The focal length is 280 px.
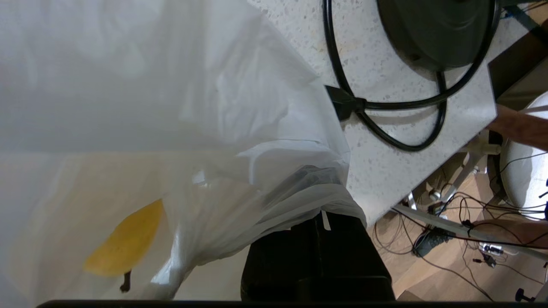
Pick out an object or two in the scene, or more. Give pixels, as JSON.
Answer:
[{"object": "black cable", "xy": [386, 105]}, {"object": "bag", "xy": [171, 128]}, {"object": "speckled stone counter", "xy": [385, 163]}]

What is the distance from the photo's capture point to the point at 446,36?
360 millimetres

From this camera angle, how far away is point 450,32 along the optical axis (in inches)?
14.23
